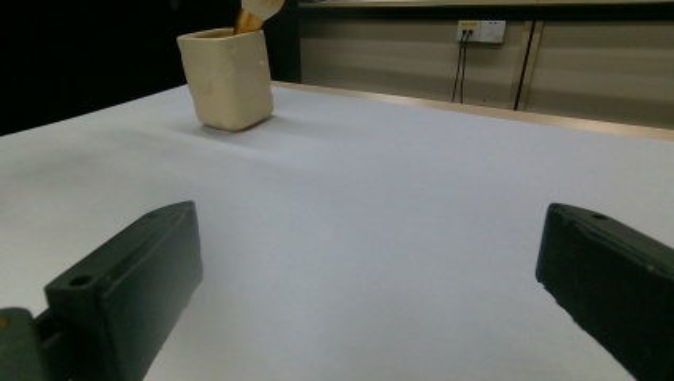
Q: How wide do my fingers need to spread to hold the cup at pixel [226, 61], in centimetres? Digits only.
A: 9.7
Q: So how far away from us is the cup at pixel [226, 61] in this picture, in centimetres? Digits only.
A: 37.6
